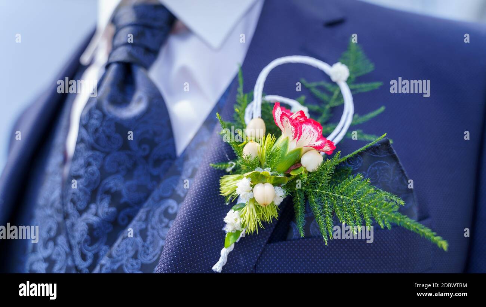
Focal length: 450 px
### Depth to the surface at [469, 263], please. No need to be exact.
29 centimetres

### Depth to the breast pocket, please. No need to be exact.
25 centimetres

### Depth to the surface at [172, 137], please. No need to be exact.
32 centimetres

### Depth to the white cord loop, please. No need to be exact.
28 centimetres

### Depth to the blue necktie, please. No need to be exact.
32 centimetres

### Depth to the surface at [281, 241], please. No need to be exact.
25 centimetres

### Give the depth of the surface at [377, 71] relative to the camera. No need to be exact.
31 centimetres

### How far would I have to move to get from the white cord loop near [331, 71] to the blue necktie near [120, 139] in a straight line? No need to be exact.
15 centimetres

